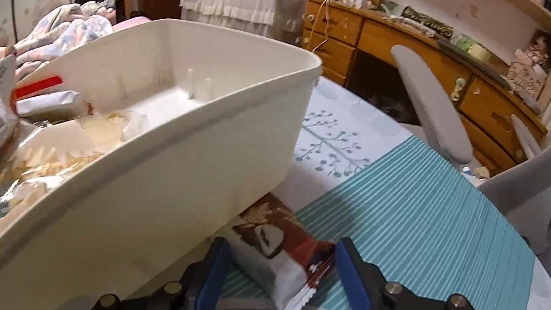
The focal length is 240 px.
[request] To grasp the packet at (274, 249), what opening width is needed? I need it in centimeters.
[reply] 3.8cm
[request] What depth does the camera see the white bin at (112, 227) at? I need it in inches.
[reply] 2.5in
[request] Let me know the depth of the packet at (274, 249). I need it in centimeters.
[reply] 11.5cm
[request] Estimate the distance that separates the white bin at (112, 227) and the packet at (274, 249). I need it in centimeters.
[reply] 7.7cm
